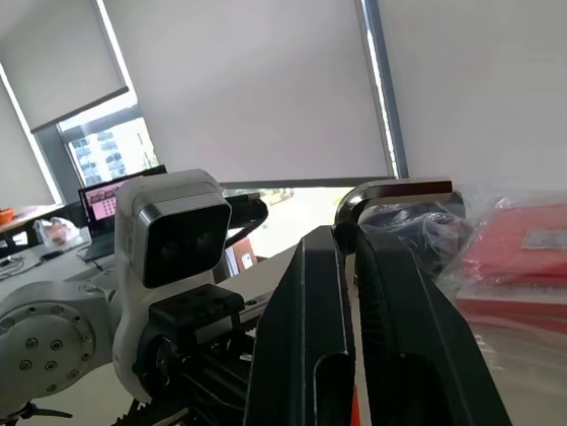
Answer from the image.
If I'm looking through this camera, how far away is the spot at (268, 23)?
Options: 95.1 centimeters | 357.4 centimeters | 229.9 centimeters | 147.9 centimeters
95.1 centimeters
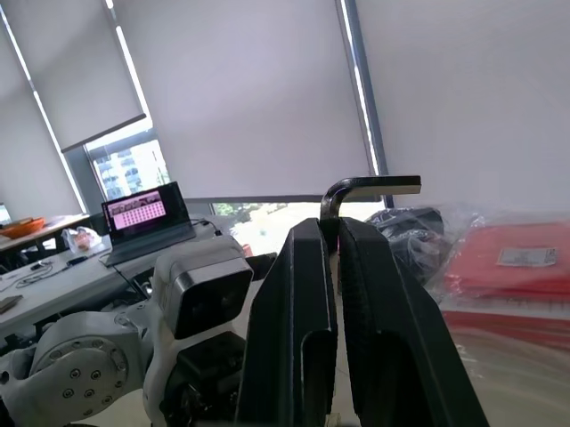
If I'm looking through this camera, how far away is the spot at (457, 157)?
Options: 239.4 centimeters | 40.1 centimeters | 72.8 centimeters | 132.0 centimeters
72.8 centimeters
